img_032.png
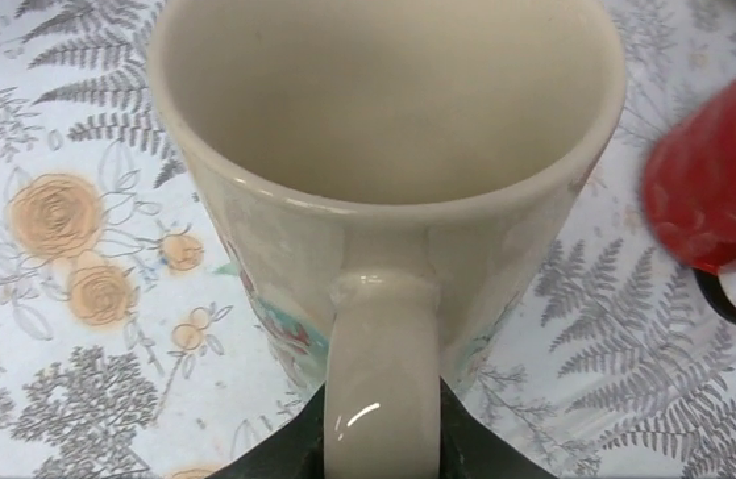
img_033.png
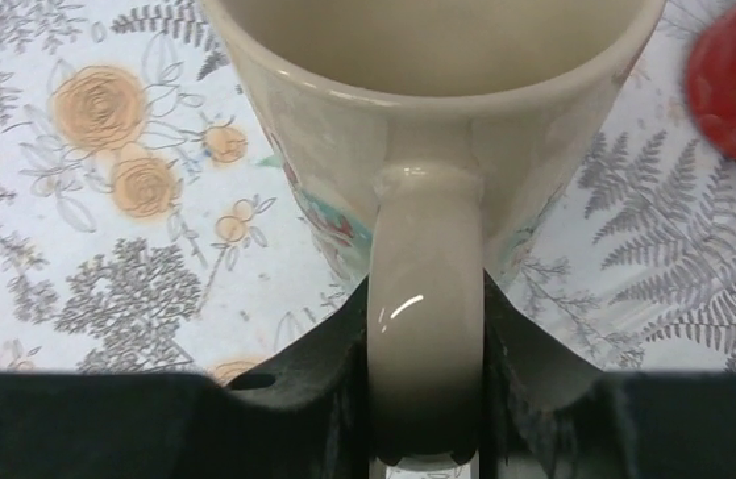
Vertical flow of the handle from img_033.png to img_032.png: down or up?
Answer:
Down.
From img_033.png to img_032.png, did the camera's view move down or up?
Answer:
Up.
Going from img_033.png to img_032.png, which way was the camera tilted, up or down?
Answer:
Up.
